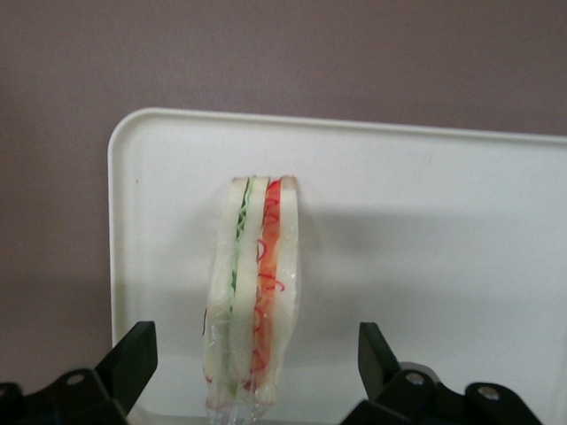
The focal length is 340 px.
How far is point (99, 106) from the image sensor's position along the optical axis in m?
0.245

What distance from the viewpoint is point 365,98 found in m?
0.245

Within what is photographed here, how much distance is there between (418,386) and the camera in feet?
0.328

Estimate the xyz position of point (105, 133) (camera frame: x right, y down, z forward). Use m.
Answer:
(-0.131, -0.061, 0.248)

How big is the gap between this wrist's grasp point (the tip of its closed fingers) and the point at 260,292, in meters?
0.029

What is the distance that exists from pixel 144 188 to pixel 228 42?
119 mm

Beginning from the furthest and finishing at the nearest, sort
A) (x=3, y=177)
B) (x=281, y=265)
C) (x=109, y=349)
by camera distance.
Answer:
(x=109, y=349) > (x=3, y=177) > (x=281, y=265)

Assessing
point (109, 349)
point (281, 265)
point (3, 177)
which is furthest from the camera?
point (109, 349)

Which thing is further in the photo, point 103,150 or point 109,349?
point 109,349

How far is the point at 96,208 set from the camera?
258 mm

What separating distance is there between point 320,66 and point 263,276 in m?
0.151

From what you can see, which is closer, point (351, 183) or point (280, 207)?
point (280, 207)

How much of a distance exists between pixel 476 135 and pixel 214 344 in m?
0.226

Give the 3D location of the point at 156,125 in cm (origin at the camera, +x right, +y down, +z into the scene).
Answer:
(-9.2, -6.5, 24.3)

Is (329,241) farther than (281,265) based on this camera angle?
Yes

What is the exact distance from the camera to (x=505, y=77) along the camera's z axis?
24.3cm

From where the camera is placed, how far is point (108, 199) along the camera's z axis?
0.257 meters

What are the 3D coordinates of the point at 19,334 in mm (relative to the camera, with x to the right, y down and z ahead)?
(-213, 94, 274)

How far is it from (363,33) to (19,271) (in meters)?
0.313

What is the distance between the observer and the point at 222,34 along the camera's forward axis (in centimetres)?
23.7

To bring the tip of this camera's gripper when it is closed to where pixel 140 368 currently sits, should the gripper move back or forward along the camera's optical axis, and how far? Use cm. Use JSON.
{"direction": "back", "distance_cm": 3.1}

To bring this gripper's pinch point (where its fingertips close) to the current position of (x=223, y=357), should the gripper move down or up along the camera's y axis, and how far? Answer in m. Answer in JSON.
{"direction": "down", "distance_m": 0.019}

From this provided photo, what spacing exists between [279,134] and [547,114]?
195 millimetres

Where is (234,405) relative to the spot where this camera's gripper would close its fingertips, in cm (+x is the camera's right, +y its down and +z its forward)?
(-1.3, 3.9, 0.1)

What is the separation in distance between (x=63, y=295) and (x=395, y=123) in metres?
0.287

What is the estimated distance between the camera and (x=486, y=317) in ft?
0.899

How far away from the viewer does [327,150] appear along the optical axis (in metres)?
0.249
